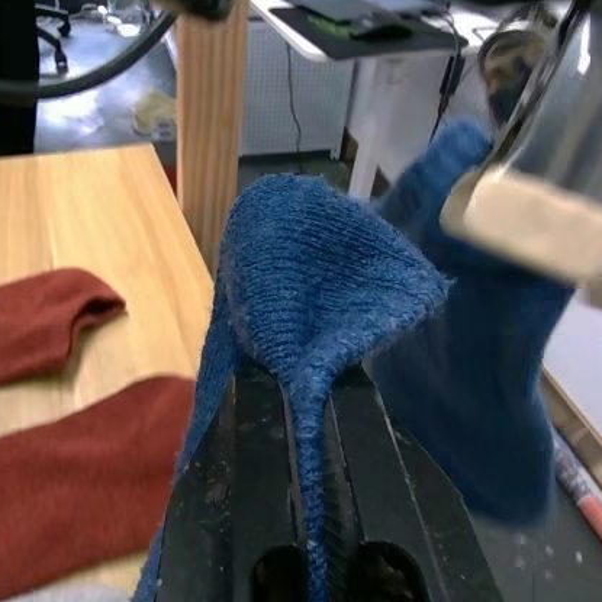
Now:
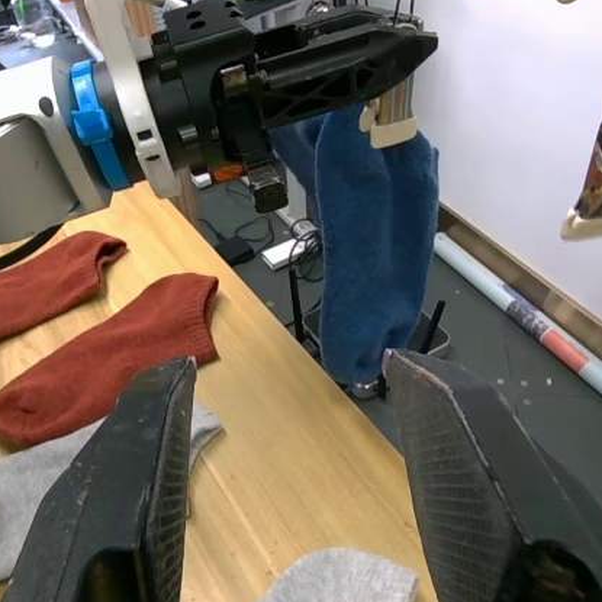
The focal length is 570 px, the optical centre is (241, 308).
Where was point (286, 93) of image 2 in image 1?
moved
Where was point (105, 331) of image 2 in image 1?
[49, 440]
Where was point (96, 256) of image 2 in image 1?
[76, 313]
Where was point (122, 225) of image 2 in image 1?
[130, 272]
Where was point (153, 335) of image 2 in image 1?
[115, 472]
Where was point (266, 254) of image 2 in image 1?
hidden
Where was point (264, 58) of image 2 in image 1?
moved
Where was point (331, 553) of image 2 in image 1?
out of view
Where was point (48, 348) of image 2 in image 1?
out of view
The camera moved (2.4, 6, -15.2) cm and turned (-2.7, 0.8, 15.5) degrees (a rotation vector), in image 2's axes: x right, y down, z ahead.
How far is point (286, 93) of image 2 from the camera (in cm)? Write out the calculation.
Match in image 1: it moved, so can't triangulate
Estimated depth ≈ 21.8 cm
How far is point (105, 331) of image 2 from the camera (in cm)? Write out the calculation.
Match in image 1: (49, 440)
Lens distortion: small
With the camera's turn undone = (49, 440) rotated by (2.7, -0.8, -15.5) degrees = (81, 460)
Disparity in y = 460 - 331 = 129 px
Pixels from centre = 460 - 308 = 152 px
Depth = (focal length * move down - pixels from centre * move ahead) / disparity = (570 * 6 - 152 * (-15.2)) / 129 = (3420 - (-2310.4)) / 129 = 5730.4 / 129 = 44.4 cm
